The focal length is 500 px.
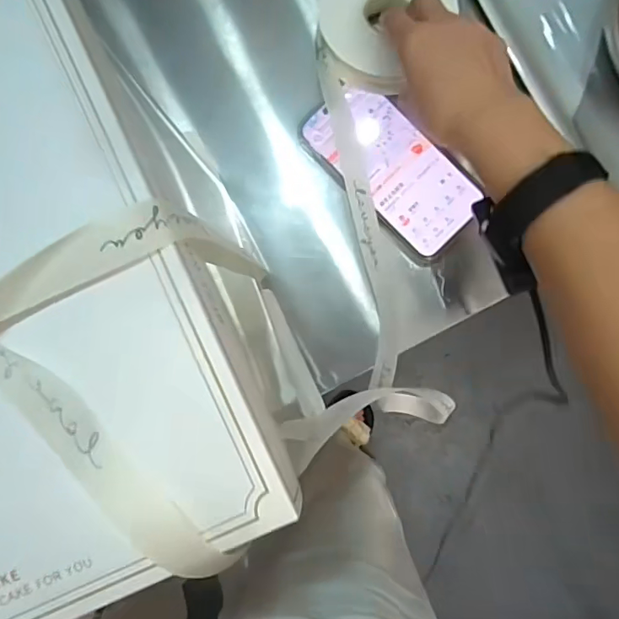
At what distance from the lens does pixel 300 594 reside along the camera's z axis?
1.616ft

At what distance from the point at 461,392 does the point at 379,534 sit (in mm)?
627

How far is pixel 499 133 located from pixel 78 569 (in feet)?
0.99

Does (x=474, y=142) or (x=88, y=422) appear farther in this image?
(x=474, y=142)

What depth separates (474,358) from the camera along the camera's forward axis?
122.3 cm

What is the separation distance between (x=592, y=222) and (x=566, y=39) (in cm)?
21.3

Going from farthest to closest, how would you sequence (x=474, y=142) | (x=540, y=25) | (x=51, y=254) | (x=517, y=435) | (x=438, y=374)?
(x=438, y=374)
(x=517, y=435)
(x=540, y=25)
(x=474, y=142)
(x=51, y=254)

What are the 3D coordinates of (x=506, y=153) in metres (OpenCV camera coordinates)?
(0.114, -0.090, 0.291)

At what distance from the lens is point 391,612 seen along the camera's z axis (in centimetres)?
48.5

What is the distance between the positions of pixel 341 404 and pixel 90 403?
0.26 m

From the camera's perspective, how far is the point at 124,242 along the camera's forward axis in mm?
198

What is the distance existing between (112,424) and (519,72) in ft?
1.35

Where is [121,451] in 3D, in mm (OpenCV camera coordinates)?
(-75, 57, 201)

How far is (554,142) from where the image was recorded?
11.15 inches

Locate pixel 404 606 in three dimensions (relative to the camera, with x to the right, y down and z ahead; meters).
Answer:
(0.095, 0.297, 0.502)

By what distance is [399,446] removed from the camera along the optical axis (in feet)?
4.24

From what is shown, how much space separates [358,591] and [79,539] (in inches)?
14.81

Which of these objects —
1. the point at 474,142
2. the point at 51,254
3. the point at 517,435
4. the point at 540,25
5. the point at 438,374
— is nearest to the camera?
the point at 51,254

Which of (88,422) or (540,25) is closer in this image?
(88,422)

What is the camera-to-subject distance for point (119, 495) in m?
0.20

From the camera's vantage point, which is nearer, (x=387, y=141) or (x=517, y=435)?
(x=387, y=141)

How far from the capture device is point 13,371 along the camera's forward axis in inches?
7.61

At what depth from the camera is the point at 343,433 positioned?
3.923 ft
